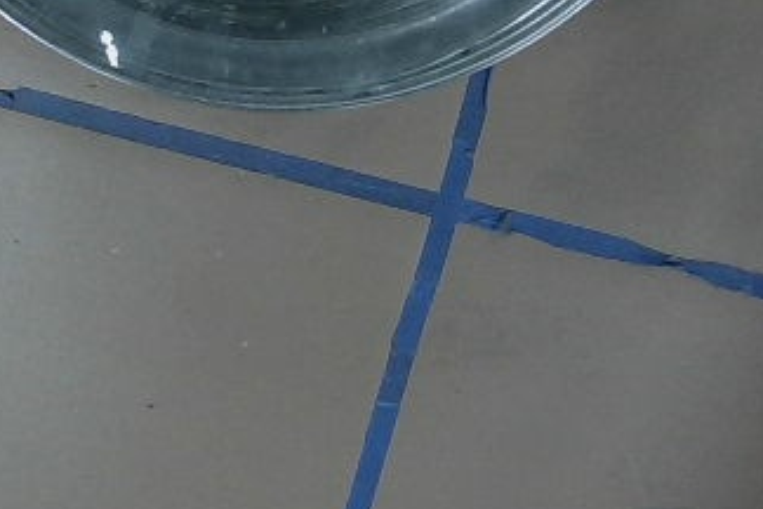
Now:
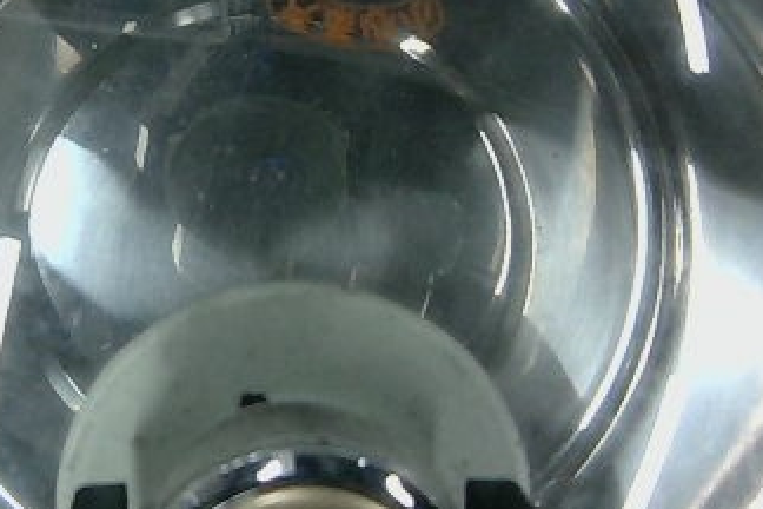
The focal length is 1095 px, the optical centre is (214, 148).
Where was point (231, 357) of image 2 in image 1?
out of view
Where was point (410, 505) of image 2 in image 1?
out of view
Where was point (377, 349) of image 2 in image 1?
out of view
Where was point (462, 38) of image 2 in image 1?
out of view
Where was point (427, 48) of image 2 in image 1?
out of view
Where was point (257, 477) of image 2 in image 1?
out of view
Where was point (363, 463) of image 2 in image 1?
out of view
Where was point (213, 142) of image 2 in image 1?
out of view
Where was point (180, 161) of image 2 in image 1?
out of view
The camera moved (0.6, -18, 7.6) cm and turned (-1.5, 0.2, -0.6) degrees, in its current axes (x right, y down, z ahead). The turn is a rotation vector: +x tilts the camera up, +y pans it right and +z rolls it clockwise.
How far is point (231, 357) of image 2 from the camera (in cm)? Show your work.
In image 1: out of view, so can't triangulate
Depth by eye ~ 15.7 cm
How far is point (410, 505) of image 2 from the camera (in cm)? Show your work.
In image 1: out of view, so can't triangulate
Depth by eye ~ 13.5 cm
